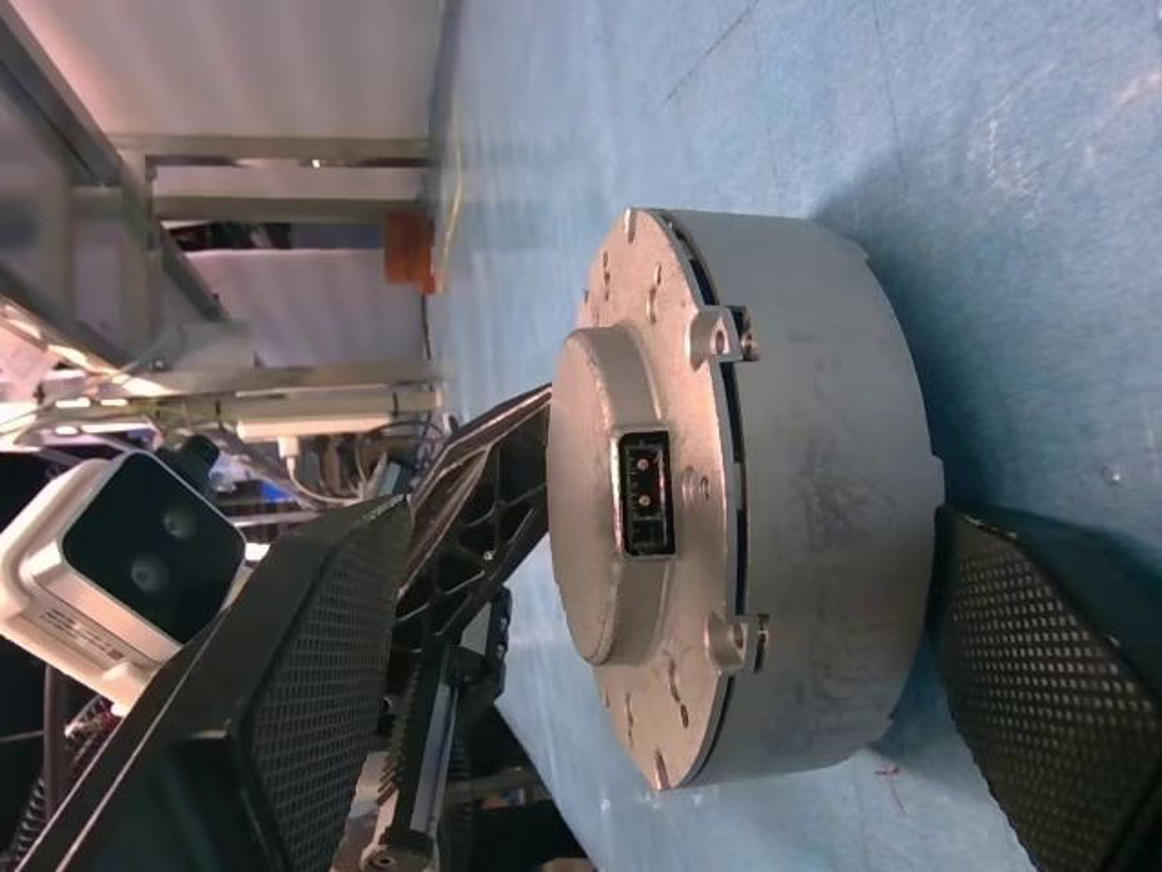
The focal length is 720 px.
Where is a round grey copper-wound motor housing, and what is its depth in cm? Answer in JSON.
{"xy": [748, 482], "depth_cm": 8.3}
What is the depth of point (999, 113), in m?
0.094
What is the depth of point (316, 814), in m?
0.070
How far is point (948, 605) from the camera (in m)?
0.083
